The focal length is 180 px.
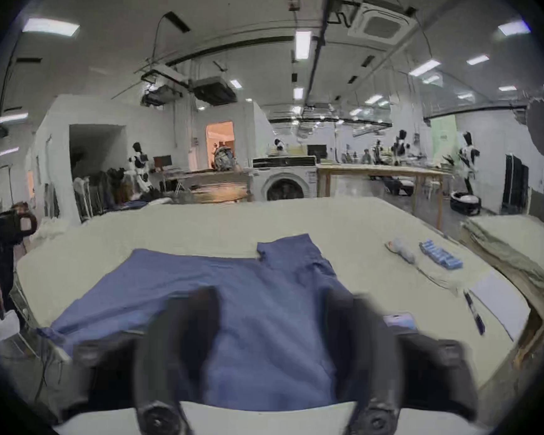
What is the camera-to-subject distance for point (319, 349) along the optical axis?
0.22m

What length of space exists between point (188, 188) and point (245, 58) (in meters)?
6.93

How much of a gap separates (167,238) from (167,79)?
257.50 inches

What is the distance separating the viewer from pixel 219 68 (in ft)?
18.94

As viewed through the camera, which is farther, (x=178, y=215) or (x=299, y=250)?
(x=178, y=215)

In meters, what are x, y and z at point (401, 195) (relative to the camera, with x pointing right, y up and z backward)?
(3.054, 0.486, -3.464)

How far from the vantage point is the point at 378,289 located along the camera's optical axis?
1.096 feet

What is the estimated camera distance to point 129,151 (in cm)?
384.5

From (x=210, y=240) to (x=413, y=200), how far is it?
287.4cm

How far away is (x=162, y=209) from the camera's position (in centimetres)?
108.5

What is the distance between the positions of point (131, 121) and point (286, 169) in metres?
5.46

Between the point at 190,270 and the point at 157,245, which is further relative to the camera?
the point at 157,245

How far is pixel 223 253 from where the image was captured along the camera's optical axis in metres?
0.54

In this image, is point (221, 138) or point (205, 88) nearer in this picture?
point (205, 88)

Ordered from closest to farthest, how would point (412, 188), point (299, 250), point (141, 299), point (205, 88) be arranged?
point (141, 299) → point (299, 250) → point (412, 188) → point (205, 88)

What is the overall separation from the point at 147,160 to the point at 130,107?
7.736 feet

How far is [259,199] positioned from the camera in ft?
5.58

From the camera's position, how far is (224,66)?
5.58 m

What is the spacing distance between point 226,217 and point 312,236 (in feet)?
1.50

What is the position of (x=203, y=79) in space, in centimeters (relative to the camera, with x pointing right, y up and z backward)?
(-213.1, 426.4, -412.9)

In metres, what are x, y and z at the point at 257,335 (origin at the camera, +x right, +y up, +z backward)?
(-0.022, -0.194, -0.250)

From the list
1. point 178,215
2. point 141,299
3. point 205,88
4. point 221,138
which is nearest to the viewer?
point 141,299

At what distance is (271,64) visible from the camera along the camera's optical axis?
19.187ft
